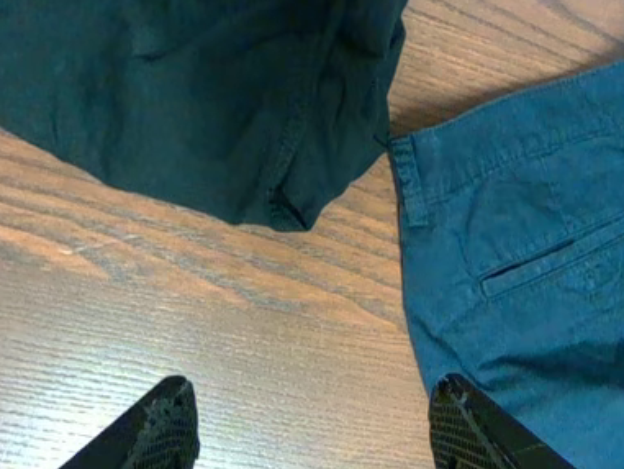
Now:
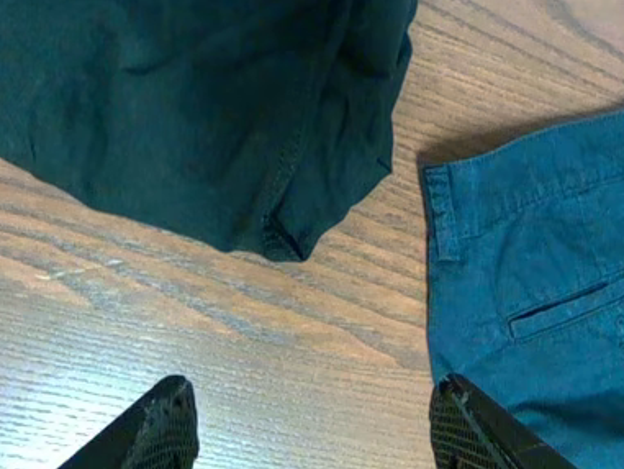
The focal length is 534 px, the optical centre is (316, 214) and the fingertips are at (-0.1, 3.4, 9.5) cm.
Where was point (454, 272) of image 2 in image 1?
[424, 237]
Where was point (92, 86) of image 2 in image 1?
[108, 72]
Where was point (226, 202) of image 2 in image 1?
[234, 178]
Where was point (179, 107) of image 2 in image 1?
[188, 90]
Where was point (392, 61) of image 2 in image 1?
[385, 43]
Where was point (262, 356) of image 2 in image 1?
[270, 323]
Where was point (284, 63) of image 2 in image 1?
[285, 47]
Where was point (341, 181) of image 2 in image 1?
[340, 156]
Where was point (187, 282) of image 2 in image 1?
[199, 255]
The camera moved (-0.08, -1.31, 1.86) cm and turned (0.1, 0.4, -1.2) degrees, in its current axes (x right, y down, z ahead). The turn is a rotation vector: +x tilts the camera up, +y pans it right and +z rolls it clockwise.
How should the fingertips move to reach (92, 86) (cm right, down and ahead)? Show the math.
In image 1: (108, 72)
Lens distortion: small
Corrected for the turn = (108, 72) rotated by (-0.1, -0.4, 1.2) degrees = (107, 68)
Parallax in y = 68 − 86 = -18 px
Pixels from centre = 68 − 214 = -146 px
Depth = (focal length × move down − pixels from centre × move ahead) ÷ parallax = (534 × (-1.31) − (-146) × 1.86) ÷ (-18) = (-699.54 − (-271.56)) ÷ (-18) = -427.98 ÷ (-18) = 23.8 cm
Right of the camera = (x − centre x) × depth ÷ focal length = (92 − 316) × 23.8 ÷ 534 = -10.0 cm
Down from the camera = (y − centre y) × depth ÷ focal length = (86 − 214) × 23.8 ÷ 534 = -5.7 cm
From the fingertips = (right, down, depth) − fingertips = (-10.0, -5.7, 23.8) − (-0.1, 3.4, 9.5) = (-9.9, -9.1, 14.3) cm
Between the fingers? no
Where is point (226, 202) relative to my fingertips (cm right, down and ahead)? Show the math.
In image 1: (234, 178)
Lens distortion: small
Corrected for the turn = (234, 178) rotated by (-0.1, -0.4, 1.2) degrees = (231, 177)
Parallax in y = 177 − 202 = -25 px
Pixels from centre = 177 − 214 = -37 px
Depth = (focal length × move down − pixels from centre × move ahead) ÷ parallax = (534 × (-1.31) − (-37) × 1.86) ÷ (-25) = (-699.54 − (-68.82)) ÷ (-25) = -630.72 ÷ (-25) = 25.2 cm
Right of the camera = (x − centre x) × depth ÷ focal length = (226 − 316) × 25.2 ÷ 534 = -4.2 cm
Down from the camera = (y − centre y) × depth ÷ focal length = (202 − 214) × 25.2 ÷ 534 = -0.6 cm
From the fingertips = (right, down, depth) − fingertips = (-4.2, -0.6, 25.2) − (-0.1, 3.4, 9.5) = (-4.1, -4.0, 15.7) cm
Between the fingers? no
